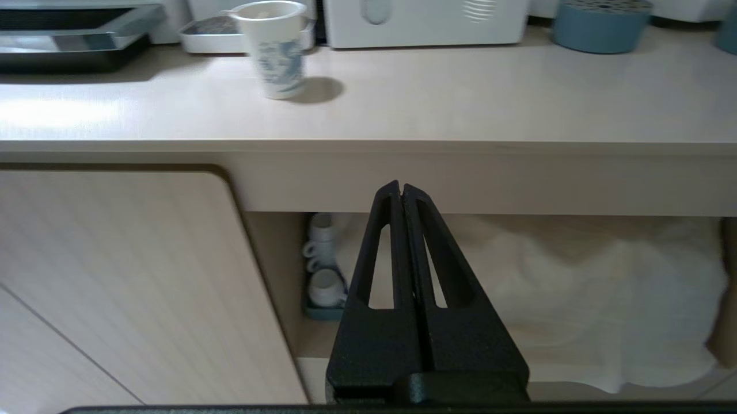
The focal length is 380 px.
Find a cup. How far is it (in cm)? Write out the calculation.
Position in the image: (326, 289)
Edge pixels: (323, 269), (329, 307)
Span in the image = √((329 - 323)² + (307 - 269)²) = 38 px
Real span ≈ 7.6 cm
Distance from the camera = focal length · real span / span in the image = 380 · 7.6 / 38 = 76.0 cm
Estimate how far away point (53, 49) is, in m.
0.463
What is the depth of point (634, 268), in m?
0.640
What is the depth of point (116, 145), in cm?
38.8
